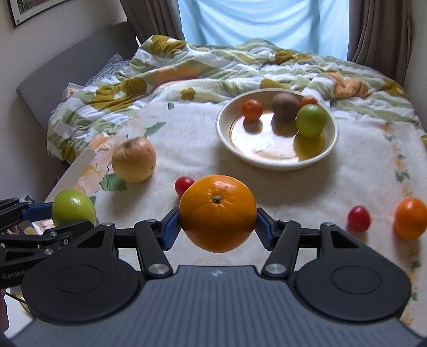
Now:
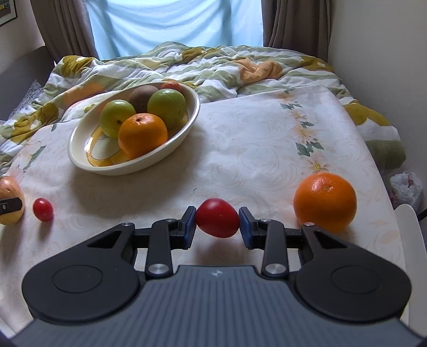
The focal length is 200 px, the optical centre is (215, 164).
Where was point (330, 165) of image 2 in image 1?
[414, 192]
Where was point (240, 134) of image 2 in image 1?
[360, 155]
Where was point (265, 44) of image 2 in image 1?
[349, 58]
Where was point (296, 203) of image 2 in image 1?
[397, 215]
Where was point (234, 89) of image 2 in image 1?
[328, 101]
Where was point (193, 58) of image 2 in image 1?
[285, 60]
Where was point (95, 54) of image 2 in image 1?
[182, 36]
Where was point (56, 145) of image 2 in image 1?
[182, 125]
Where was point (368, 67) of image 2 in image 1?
out of view
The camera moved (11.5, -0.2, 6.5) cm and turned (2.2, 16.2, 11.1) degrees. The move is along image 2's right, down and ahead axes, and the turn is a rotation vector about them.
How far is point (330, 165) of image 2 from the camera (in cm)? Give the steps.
In image 1: (414, 192)
Lens distortion: too large to triangulate
Estimated depth ≈ 20.2 cm
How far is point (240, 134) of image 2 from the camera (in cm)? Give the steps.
In image 1: (360, 155)
Lens distortion: too large to triangulate
Estimated depth ≈ 24.9 cm
